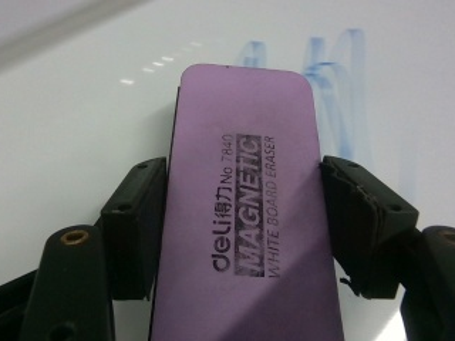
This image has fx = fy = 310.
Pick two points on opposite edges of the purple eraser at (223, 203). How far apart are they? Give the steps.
True span ≈ 4.4 cm
Opposite edges: (167, 203), (323, 203)
Apparent span = 323 − 167 = 156 px
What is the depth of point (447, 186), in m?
0.13
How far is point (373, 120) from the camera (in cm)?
14.7
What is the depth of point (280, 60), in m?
0.16
